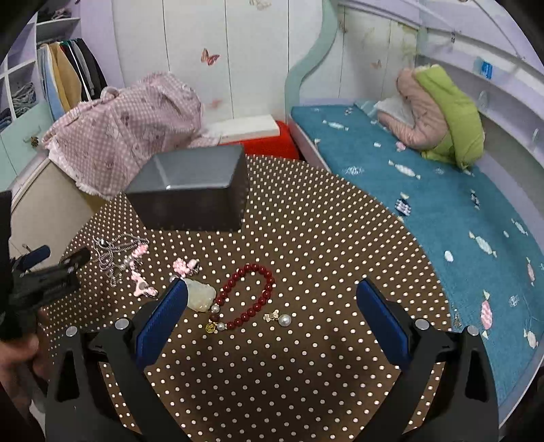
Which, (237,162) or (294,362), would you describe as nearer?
(294,362)

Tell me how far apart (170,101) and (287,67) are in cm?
80.2

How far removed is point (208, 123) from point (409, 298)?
1.539 m

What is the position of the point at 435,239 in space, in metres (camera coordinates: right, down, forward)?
(0.552, 0.061, 0.548)

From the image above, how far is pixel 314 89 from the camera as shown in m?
1.274

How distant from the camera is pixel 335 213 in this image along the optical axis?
10.49 inches

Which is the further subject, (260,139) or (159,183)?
(260,139)

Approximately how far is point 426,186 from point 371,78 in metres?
1.079

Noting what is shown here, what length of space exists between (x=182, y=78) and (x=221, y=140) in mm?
561

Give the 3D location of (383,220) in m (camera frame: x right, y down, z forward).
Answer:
(0.148, -0.002, 0.252)

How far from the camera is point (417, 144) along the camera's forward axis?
89.4 centimetres

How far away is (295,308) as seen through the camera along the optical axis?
7.31 inches

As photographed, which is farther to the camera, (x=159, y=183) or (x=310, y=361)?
(x=159, y=183)

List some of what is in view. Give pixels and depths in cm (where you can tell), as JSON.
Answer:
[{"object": "pearl earring", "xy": [284, 320], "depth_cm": 17.3}, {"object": "dark grey open box", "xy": [190, 190], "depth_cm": 20.6}, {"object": "pale stone pendant", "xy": [201, 292], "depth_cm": 18.9}, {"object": "teal bed", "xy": [442, 218], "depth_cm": 61.0}, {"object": "red bead bracelet", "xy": [252, 299]}]

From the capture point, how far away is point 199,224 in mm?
247

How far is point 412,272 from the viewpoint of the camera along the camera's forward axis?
196 millimetres

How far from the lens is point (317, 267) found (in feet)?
0.705

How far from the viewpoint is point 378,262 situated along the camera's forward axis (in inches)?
8.34
